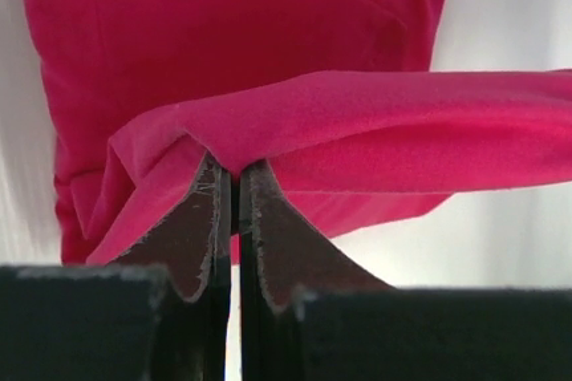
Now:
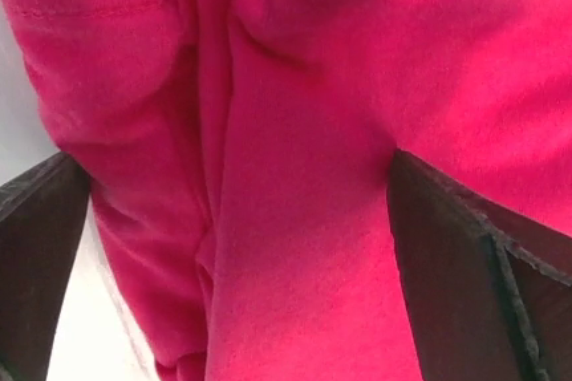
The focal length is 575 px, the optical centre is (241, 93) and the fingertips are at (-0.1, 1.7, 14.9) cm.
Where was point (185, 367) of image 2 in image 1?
[77, 181]
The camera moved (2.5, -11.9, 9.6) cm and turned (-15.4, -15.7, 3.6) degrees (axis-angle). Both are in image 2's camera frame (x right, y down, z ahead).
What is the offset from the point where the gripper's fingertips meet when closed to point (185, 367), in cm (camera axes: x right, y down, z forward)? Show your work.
Same point in image 1: (77, 181)
Lens distortion: small
Without the rotation = (77, 181) rotated by (15.4, 15.7, -3.6) degrees = (241, 29)
Shift in y = 29 - 367 = -338 px
Pixels from centre = 29 - 93 = -64 px
Depth = (focal length * move down - pixels from centre * move ahead) / shift = (575 * (-11.9) - (-64) * 9.6) / (-338) = (-6842.5 - (-614.4)) / (-338) = -6228.1 / (-338) = 18.4 cm
Right of the camera = (x - centre x) * depth / focal length = (185 - 241) * 18.4 / 575 = -1.8 cm
Down from the camera = (y - centre y) * depth / focal length = (367 - 93) * 18.4 / 575 = 8.8 cm
Offset = (right, down, depth) - fingertips = (-1.8, 8.8, 18.4) - (-0.1, 1.7, 14.9) = (-1.7, 7.1, 3.5) cm
If I closed now, would that point be between the fingertips? no
